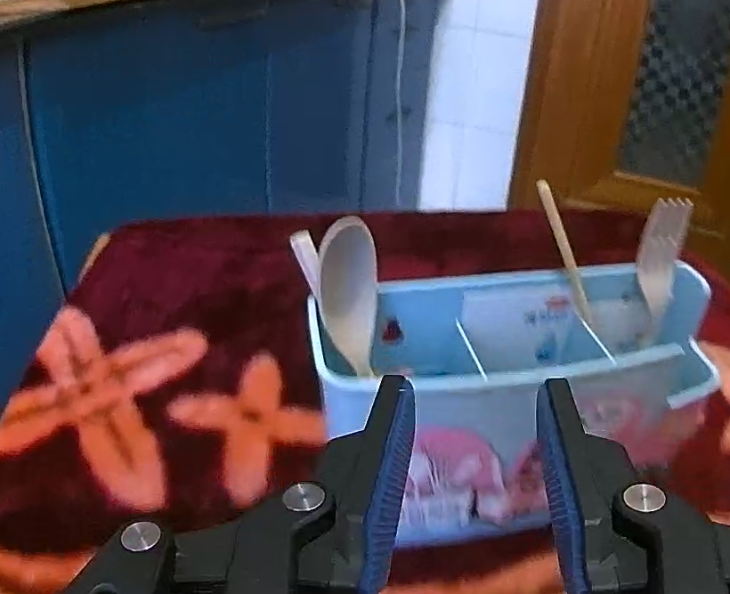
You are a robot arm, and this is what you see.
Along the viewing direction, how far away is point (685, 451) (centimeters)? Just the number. 28.6
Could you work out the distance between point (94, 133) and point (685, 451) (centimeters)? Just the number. 72.0
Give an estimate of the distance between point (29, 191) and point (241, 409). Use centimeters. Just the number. 47.1
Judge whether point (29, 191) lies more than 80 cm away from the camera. no
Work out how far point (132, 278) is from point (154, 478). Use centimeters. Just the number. 19.2
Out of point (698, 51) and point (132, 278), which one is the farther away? point (698, 51)
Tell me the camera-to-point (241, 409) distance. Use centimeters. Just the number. 31.1
